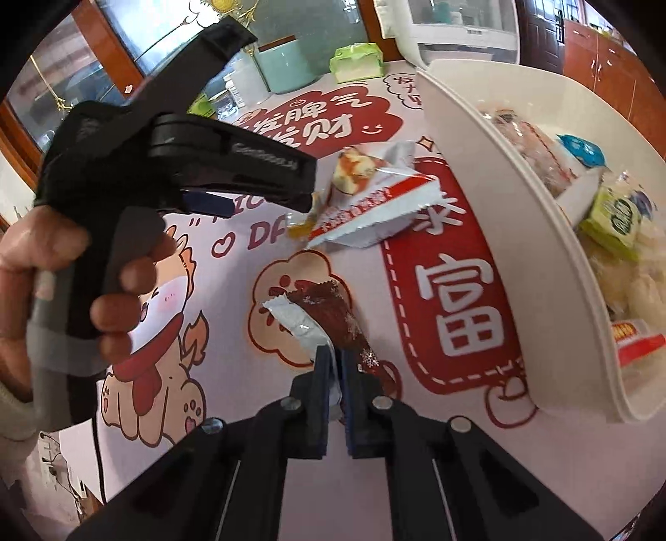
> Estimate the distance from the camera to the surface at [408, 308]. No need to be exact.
Approximately 16 cm
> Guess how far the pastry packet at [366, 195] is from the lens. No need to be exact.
Approximately 14 cm
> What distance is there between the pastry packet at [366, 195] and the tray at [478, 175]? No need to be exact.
Approximately 8 cm
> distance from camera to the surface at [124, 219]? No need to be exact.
Approximately 7 cm
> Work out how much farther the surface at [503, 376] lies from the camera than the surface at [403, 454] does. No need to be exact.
Approximately 6 cm
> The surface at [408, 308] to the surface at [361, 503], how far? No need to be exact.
Approximately 13 cm
